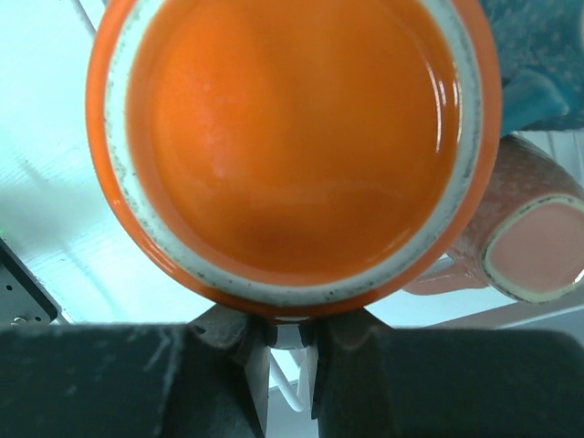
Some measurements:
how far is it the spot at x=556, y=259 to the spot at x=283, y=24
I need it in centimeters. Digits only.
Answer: 12.9
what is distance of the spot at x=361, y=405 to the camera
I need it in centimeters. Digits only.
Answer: 3.8
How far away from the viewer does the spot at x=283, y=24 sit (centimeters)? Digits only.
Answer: 6.6
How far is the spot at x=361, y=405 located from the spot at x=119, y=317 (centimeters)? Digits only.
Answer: 36.1
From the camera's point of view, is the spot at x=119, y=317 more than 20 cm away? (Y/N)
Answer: Y
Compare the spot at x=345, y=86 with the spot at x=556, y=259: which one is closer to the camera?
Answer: spot at x=345, y=86
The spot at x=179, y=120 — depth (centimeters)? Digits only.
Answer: 7.3
